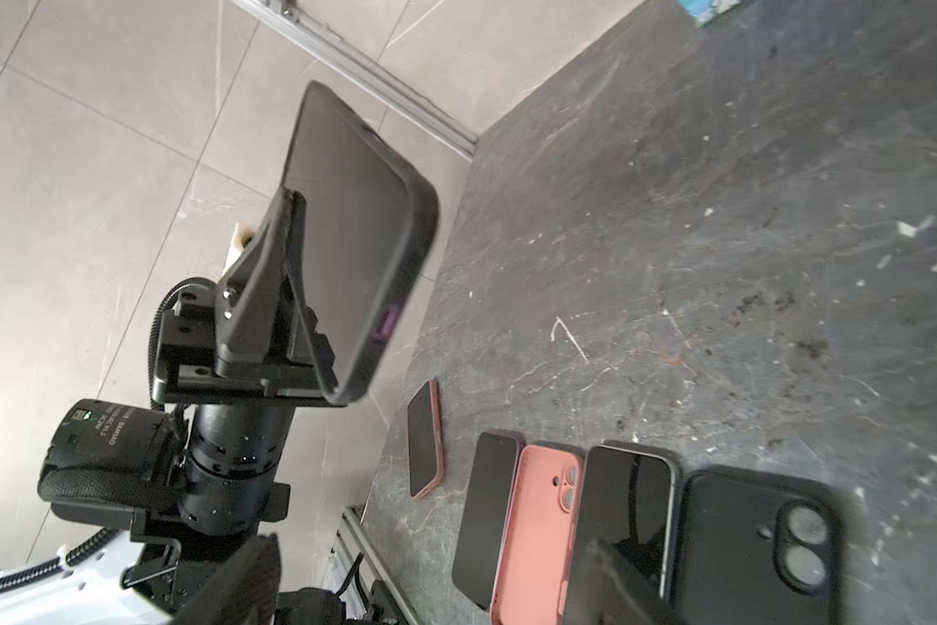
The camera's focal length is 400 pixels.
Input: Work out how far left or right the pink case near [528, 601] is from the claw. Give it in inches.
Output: right 3.3 inches
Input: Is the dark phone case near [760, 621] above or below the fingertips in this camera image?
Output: below
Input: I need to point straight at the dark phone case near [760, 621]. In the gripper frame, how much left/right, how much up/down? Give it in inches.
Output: right 6.6 inches, down 5.0 inches
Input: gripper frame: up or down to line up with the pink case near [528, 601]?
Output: down
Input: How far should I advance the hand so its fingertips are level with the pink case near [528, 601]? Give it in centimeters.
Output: 13.7 centimeters
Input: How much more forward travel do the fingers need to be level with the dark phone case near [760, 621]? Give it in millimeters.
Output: 55 millimeters
